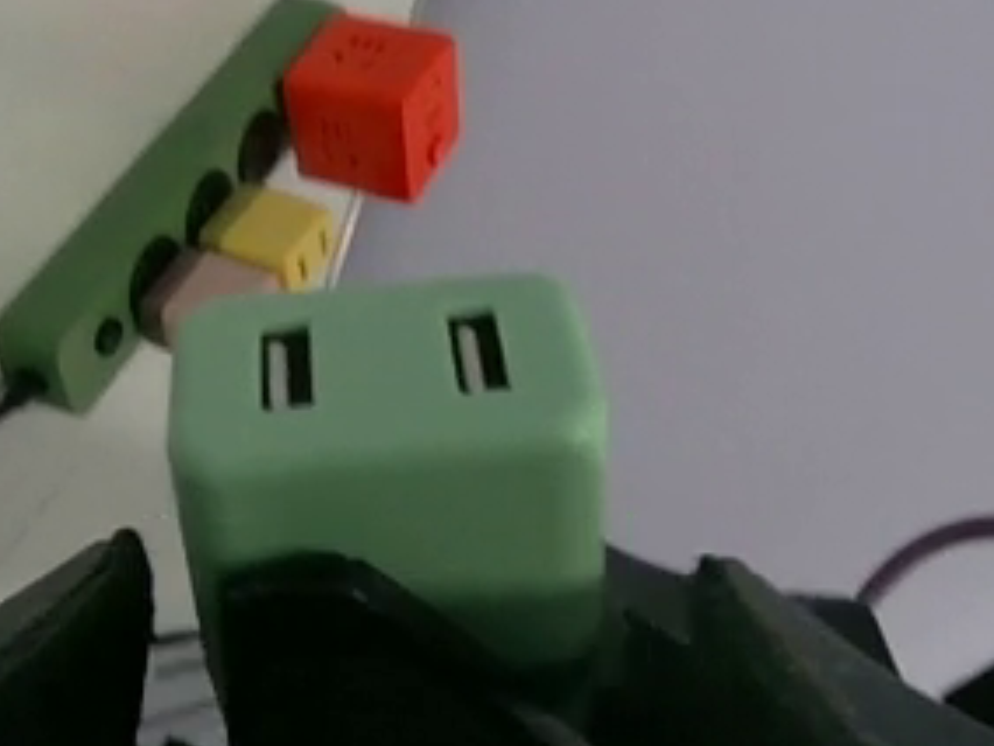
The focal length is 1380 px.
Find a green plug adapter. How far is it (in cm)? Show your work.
Pixel: (404, 425)
Edges: (173, 472), (603, 472)
Apparent span = 603 - 173 = 430 px
True span: about 3.9 cm
Distance = focal length * true span / apparent span = 1380 * 3.9 / 430 = 12.5 cm
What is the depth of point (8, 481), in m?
0.559
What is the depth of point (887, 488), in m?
0.812
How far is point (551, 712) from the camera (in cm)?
14.2
